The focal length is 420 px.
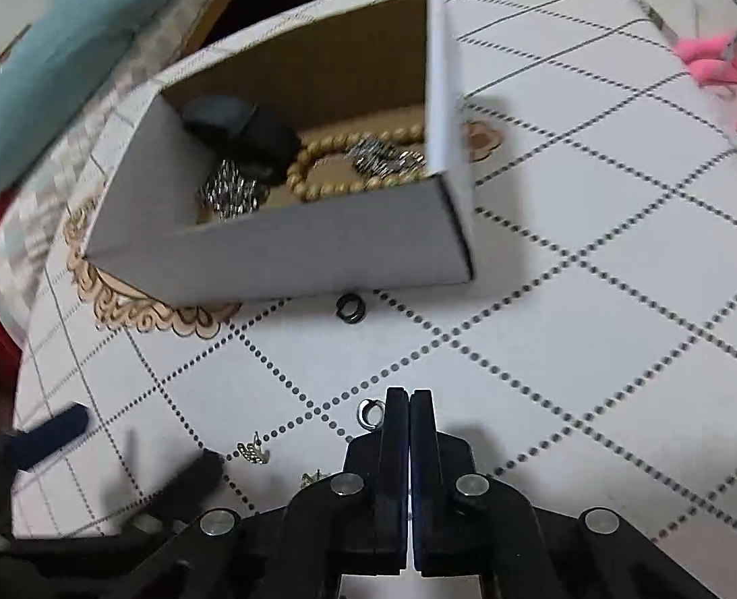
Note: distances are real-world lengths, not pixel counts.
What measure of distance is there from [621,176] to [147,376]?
10.71 inches

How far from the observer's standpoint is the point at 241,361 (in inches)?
7.73

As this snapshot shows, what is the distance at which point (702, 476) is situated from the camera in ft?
0.343

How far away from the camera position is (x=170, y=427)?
0.199 metres

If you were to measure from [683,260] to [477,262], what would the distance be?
0.091 metres

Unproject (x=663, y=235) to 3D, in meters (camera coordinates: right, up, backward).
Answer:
(0.123, 0.027, -0.142)

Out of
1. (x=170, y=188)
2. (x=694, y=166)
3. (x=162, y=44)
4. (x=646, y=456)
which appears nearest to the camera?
(x=646, y=456)

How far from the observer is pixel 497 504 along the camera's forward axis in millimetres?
70

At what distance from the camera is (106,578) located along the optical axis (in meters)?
0.082

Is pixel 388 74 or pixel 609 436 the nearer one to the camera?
pixel 609 436

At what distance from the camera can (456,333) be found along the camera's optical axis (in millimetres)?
163

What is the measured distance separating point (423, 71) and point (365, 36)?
0.120ft

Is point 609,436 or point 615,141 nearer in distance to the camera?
point 609,436

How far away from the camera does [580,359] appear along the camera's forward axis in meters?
0.141

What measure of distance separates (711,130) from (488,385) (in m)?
0.175

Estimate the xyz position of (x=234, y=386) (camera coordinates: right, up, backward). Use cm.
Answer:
(-6.6, -4.2, -19.3)

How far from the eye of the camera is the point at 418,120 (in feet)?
0.685

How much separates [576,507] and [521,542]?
8.4cm

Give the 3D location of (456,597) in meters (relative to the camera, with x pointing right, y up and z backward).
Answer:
(0.030, -0.111, -0.124)

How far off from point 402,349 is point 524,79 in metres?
0.164

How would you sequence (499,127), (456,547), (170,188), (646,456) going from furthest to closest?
(170,188)
(499,127)
(646,456)
(456,547)

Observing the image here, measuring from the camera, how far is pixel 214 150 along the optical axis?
0.254 m
